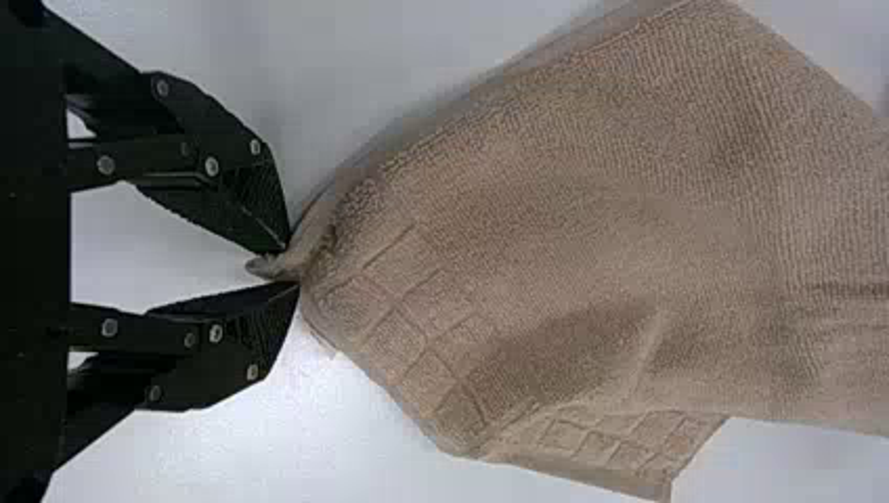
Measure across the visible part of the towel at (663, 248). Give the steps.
Real size ~ 29.8 cm
Endpoints: (466, 456), (830, 75)
Size in pixels = sqrt((830 - 466)**2 + (456 - 75)**2) = 527 px
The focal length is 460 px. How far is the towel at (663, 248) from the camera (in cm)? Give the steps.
Distance from the camera = focal length * real size / size in pixels = 460 * 29.8 / 527 = 26.0 cm
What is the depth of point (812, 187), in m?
0.26
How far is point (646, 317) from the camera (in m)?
0.28
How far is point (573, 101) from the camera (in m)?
0.24
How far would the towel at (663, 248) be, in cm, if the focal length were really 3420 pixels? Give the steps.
Distance from the camera = focal length * real size / size in pixels = 3420 * 29.8 / 527 = 193.4 cm
